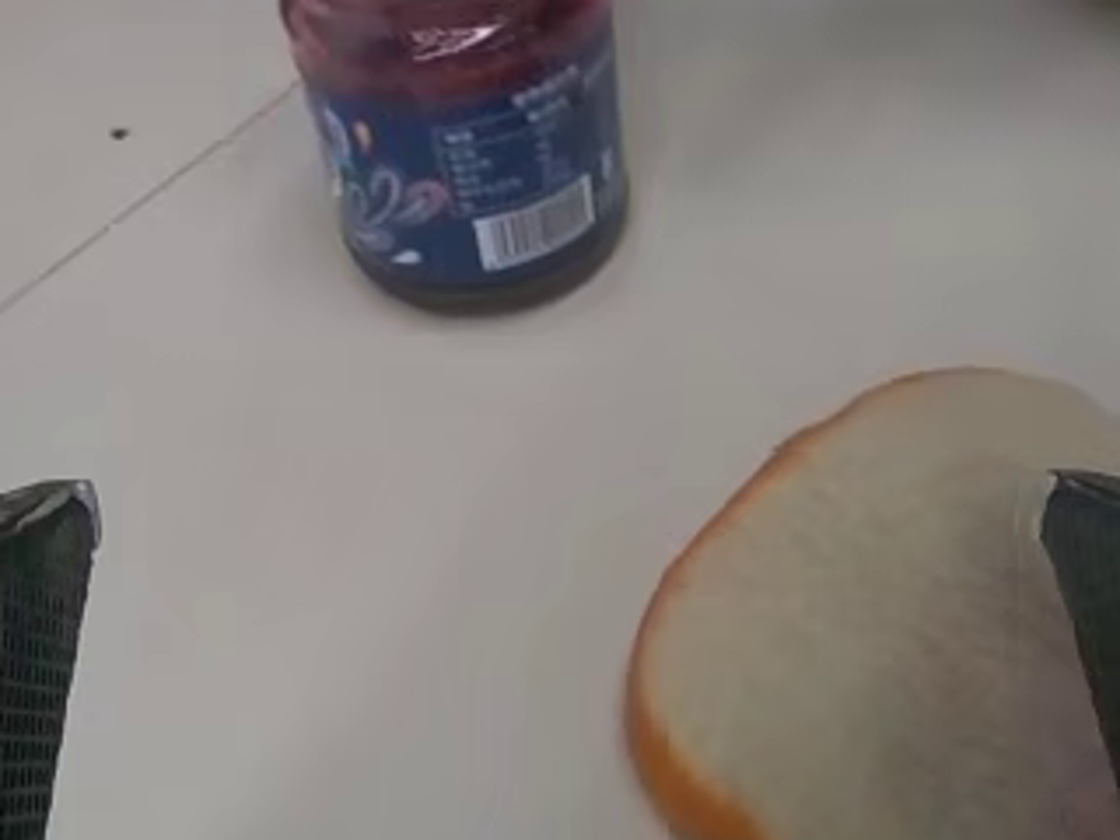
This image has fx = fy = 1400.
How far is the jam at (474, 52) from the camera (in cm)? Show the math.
True size ~ 5.3 cm
Edge pixels: (298, 70), (611, 39)
Size in pixels = sqrt((611 - 298)**2 + (70 - 39)**2) = 315 px
Depth = focal length * true size / size in pixels = 1400 * 5.3 / 315 = 23.6 cm
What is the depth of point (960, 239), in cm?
26.4
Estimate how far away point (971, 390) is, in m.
0.22
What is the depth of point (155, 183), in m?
0.32
